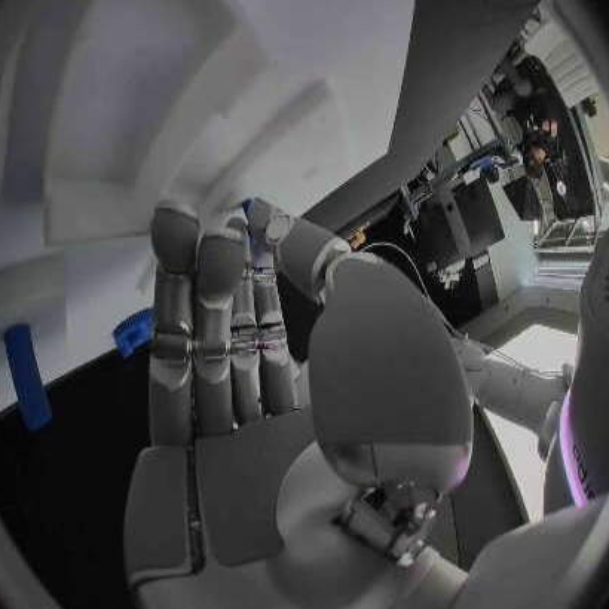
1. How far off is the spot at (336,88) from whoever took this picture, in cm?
approx. 7.6 centimeters
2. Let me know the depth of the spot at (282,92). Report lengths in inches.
approx. 2.5 inches
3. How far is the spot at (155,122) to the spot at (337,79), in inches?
approx. 3.2 inches
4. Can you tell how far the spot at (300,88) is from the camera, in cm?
approx. 6.7 centimeters
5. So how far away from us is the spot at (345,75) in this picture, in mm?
approx. 70 millimeters
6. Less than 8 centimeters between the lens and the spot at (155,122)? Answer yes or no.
yes
